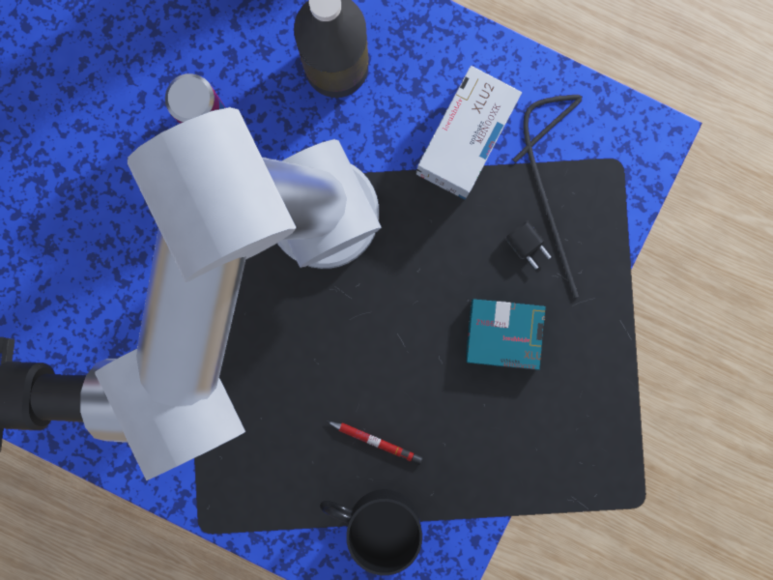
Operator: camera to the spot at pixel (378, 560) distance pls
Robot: I'd estimate 154 cm.
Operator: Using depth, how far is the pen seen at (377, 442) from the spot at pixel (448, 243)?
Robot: Best guess: 25 cm.
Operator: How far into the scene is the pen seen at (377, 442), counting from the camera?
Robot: Its depth is about 155 cm.
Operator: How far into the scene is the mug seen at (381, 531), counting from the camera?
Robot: Somewhere near 155 cm.
